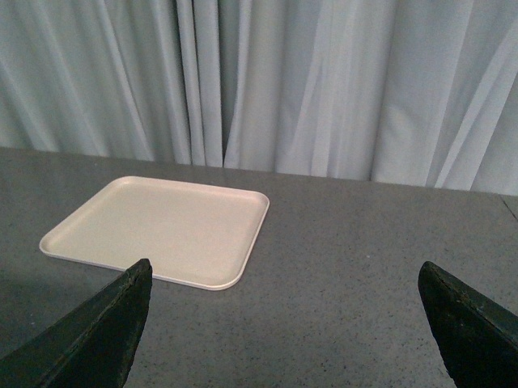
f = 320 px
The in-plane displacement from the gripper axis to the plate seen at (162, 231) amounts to 16 centimetres left and 23 centimetres down.
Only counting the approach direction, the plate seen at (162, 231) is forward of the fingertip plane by 33 centimetres.
